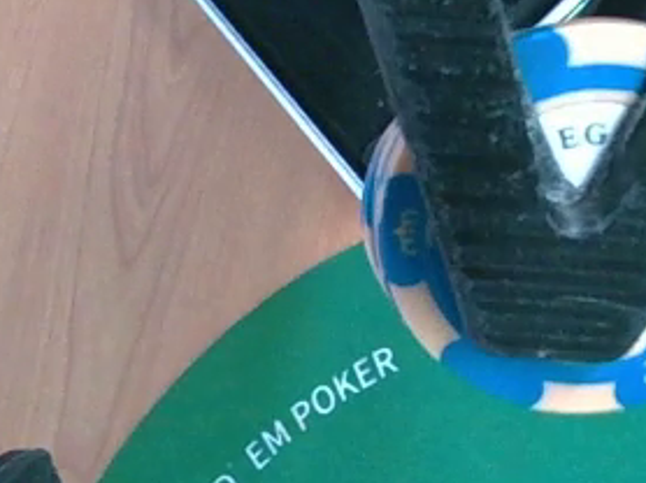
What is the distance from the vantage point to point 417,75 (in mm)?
69

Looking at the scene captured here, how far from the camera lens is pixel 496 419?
1.070ft

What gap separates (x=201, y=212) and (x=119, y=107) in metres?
0.073

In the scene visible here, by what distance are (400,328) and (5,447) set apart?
192 mm

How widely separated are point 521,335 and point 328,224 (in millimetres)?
291

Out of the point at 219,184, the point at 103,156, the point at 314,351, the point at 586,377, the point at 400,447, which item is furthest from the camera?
the point at 103,156

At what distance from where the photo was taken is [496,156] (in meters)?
0.073

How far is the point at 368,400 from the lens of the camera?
0.351m

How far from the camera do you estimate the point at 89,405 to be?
41.4 centimetres

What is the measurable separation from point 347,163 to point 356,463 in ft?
0.366

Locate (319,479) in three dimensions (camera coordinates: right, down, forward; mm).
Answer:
(0, 89, 354)

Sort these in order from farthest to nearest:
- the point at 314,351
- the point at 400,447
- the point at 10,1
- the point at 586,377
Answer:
1. the point at 10,1
2. the point at 314,351
3. the point at 400,447
4. the point at 586,377

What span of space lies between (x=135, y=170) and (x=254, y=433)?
134 mm

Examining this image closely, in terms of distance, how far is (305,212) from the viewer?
383mm

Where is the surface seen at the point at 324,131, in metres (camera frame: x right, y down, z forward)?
(0.001, -0.043, 0.355)

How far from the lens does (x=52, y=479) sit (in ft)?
0.327

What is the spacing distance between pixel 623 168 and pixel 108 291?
366 mm

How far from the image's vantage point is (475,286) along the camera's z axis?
3.25 inches

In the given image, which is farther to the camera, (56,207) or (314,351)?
(56,207)

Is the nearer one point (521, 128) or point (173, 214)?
point (521, 128)

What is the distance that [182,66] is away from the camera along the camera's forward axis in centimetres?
42.9

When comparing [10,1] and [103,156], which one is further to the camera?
[10,1]

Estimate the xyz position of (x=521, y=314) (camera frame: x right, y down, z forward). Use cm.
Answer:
(1.9, 0.7, 8.5)
